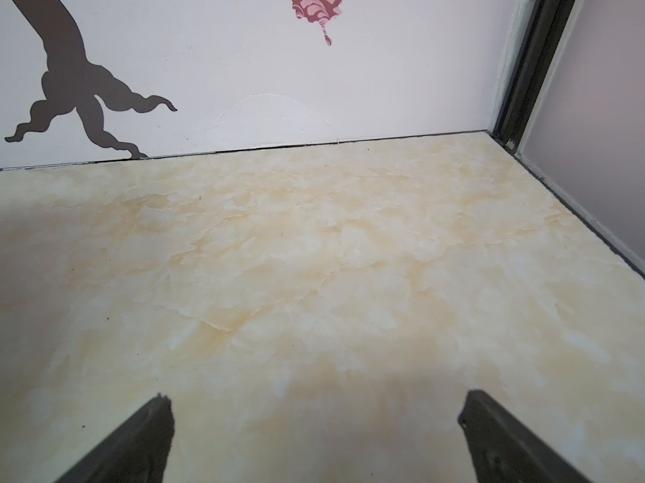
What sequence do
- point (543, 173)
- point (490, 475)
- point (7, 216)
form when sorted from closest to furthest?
point (490, 475)
point (7, 216)
point (543, 173)

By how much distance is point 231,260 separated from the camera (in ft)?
0.916

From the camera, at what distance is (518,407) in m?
0.182

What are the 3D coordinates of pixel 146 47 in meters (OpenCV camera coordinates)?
(-0.230, -0.236, 0.390)

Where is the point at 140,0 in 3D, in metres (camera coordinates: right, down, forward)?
(-0.221, -0.272, 0.360)

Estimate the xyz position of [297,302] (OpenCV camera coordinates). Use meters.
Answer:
(-0.020, 0.045, 0.242)

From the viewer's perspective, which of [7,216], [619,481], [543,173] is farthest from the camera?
[543,173]

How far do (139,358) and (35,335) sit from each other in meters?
0.094

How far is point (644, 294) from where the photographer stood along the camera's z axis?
0.774 ft

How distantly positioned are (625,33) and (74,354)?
0.570 meters

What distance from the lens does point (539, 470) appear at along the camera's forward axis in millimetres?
66

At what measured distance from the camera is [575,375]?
195 millimetres

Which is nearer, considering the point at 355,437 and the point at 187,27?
the point at 355,437

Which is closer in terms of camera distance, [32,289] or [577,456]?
[577,456]

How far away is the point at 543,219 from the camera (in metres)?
0.301

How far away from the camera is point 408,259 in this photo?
27.0 centimetres

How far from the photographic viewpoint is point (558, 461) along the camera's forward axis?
0.217ft

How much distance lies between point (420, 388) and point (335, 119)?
0.378 metres

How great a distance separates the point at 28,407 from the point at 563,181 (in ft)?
1.870

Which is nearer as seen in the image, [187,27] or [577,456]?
[577,456]

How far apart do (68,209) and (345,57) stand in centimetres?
39.7

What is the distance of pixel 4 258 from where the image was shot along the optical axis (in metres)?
0.297

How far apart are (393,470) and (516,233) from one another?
22.6 centimetres
